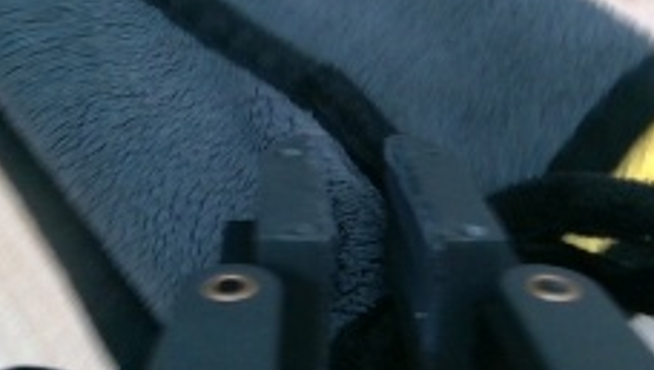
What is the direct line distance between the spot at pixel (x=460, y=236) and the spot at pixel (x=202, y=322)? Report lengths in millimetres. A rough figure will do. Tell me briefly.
Close to 31 millimeters.
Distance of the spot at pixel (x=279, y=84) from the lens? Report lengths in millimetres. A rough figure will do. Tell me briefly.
130 millimeters, roughly.
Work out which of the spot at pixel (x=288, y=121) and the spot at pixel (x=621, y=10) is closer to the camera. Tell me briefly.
The spot at pixel (x=288, y=121) is closest.
